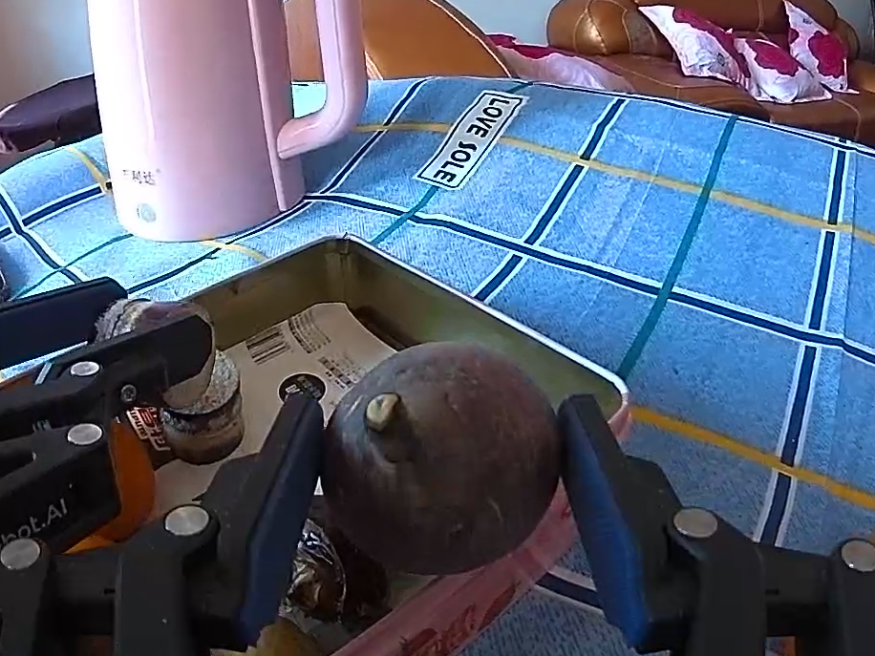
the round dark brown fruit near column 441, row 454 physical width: 0.044 meters
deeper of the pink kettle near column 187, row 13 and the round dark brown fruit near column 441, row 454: the pink kettle
